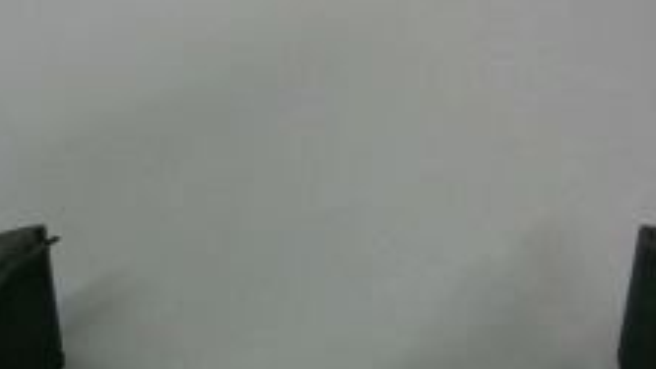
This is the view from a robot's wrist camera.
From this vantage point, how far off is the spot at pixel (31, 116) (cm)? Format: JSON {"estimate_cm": 11.8}
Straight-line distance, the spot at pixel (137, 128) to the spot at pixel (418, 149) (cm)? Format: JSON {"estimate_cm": 5.4}
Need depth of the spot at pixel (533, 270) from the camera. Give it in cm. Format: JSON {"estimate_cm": 11.6}
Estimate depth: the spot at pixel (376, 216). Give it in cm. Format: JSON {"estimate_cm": 11.8}
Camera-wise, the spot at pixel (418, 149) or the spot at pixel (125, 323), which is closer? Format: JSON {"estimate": "spot at pixel (125, 323)"}
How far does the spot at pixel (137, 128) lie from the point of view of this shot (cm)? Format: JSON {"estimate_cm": 12.0}
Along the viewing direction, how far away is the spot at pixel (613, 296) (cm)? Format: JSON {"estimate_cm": 11.6}
